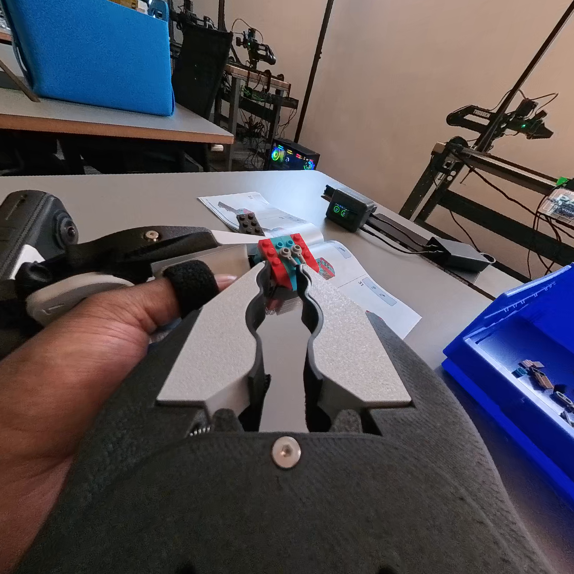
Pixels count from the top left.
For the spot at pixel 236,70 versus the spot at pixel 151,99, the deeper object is the spot at pixel 236,70.
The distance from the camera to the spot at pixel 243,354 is 7.7cm.
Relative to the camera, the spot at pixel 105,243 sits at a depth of 12.3cm.
